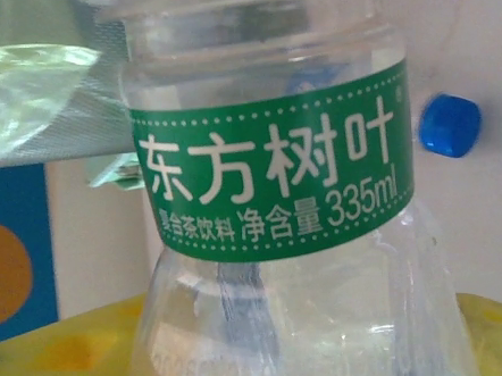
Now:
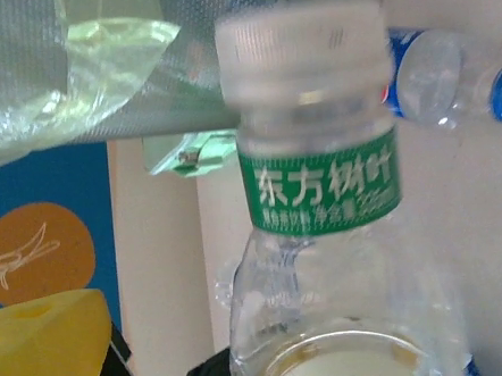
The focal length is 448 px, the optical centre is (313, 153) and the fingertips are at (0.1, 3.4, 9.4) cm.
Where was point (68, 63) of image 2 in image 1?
out of view
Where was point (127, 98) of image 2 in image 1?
[45, 123]
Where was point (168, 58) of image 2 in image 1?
[90, 82]
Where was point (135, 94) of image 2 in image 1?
[56, 119]
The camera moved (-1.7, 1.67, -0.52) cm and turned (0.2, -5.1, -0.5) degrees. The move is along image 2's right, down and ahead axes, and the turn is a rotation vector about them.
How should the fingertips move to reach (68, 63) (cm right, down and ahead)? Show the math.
Match in image 1: out of view, so can't triangulate
Depth: about 23.6 cm
Right of the camera = (x - centre x) * depth / focal length = (68 - 313) * 23.6 / 448 = -12.9 cm
Down from the camera = (y - centre y) * depth / focal length = (63 - 153) * 23.6 / 448 = -4.7 cm
Offset = (right, down, depth) - fingertips = (-12.9, -4.7, 23.6) - (0.1, 3.4, 9.4) = (-13.0, -8.1, 14.2) cm
Between the fingers? no
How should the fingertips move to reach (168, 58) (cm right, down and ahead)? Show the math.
Match in image 1: (90, 82)
Lens distortion: small
With the camera's turn undone = (90, 82) rotated by (-0.2, 5.1, 0.5) degrees = (138, 85)
Shift in x = 138 - 168 = -30 px
Pixels from centre = 138 - 313 = -175 px
Depth = (focal length * move right - pixels from centre * move ahead) / shift = (448 * (-1.7) - (-175) * (-0.52)) / (-30) = (-761.6 - 91) / (-30) = -852.6 / (-30) = 28.4 cm
Right of the camera = (x - centre x) * depth / focal length = (168 - 313) * 28.4 / 448 = -9.2 cm
Down from the camera = (y - centre y) * depth / focal length = (58 - 153) * 28.4 / 448 = -6.0 cm
Offset = (right, down, depth) - fingertips = (-9.2, -6.0, 28.4) - (0.1, 3.4, 9.4) = (-9.3, -9.4, 19.0) cm
Between the fingers? no
